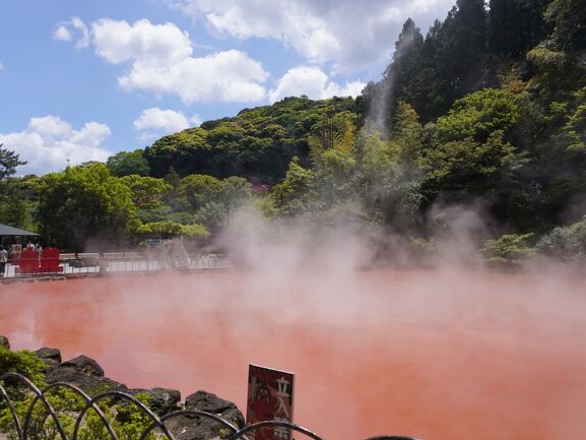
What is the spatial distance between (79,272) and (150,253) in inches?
243

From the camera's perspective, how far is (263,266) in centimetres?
2254

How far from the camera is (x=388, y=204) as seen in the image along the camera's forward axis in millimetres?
24593

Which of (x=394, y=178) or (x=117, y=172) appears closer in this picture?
(x=394, y=178)

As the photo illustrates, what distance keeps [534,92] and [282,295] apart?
20.0 m

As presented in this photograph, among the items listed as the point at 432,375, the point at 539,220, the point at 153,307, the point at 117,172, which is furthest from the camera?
the point at 117,172

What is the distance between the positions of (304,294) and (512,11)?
31588 mm

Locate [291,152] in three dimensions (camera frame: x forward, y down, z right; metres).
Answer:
(51.64, -7.47, -0.13)

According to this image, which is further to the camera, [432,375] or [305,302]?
[305,302]

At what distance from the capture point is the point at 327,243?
942 inches

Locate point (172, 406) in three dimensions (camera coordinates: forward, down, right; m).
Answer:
(4.84, 1.96, -1.27)

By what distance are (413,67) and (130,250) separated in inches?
1070

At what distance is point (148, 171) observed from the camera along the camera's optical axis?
5390cm

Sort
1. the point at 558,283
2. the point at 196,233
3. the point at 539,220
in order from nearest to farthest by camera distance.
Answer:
the point at 558,283 < the point at 539,220 < the point at 196,233

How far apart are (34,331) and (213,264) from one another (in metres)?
14.3

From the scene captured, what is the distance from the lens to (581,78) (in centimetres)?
2185

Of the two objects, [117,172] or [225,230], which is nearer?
[225,230]

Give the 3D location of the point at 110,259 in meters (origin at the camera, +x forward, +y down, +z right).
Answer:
(22.28, 1.92, -8.88)

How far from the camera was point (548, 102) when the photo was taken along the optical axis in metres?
23.1

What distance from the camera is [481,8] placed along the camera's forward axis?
3597 cm

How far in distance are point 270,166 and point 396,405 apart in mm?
47864

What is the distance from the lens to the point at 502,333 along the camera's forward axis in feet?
28.2

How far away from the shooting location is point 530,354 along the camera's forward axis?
7.33m
